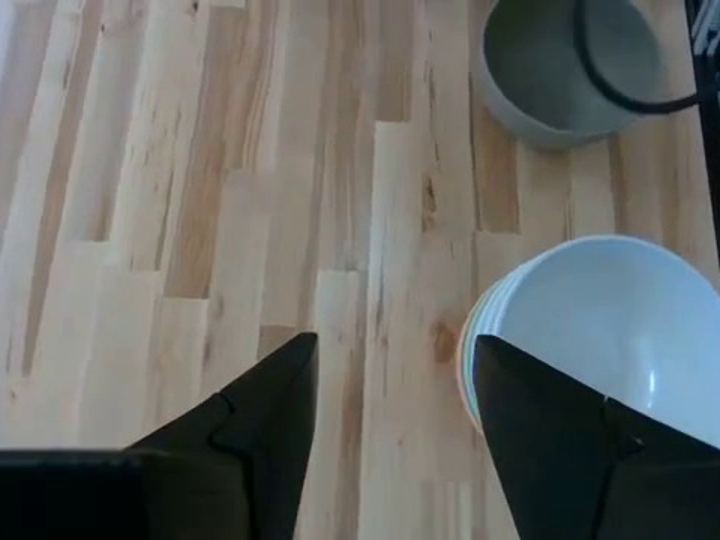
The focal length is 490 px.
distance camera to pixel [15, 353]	38.6 cm
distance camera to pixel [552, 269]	31.4 cm
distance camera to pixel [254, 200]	42.7 cm
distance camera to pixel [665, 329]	31.9 cm
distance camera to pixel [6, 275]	40.0 cm
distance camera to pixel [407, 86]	46.1 cm
